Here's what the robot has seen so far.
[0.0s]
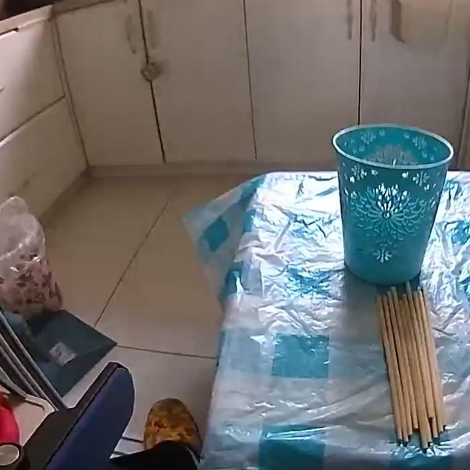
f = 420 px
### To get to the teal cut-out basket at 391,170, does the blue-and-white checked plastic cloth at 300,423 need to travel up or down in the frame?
up

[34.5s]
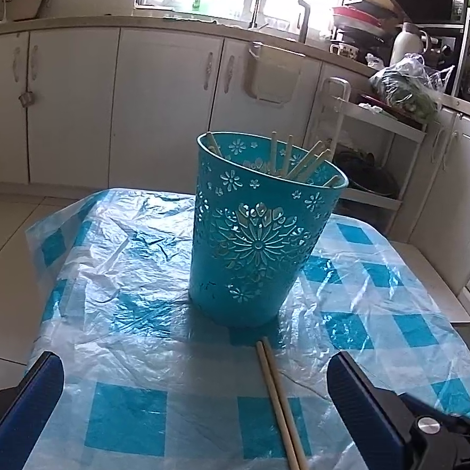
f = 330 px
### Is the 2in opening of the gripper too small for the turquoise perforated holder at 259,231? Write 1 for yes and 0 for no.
1

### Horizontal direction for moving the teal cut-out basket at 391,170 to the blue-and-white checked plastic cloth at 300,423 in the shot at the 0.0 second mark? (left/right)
left

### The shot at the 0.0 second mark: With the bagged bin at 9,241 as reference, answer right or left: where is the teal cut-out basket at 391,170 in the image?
right

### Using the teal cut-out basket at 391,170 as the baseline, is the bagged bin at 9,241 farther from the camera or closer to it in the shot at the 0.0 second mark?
farther

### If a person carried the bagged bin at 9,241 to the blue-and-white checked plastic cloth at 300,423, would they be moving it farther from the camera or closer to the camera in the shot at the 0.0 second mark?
closer

